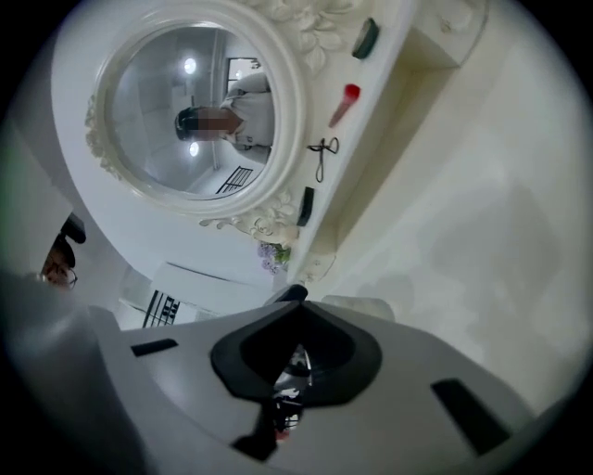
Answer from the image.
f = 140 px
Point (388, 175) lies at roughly 17.9 centimeters from the camera.
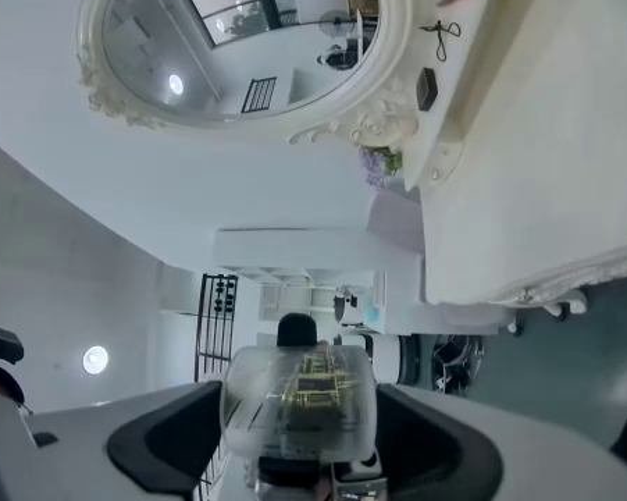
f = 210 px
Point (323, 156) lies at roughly 64.6 centimeters from the camera.
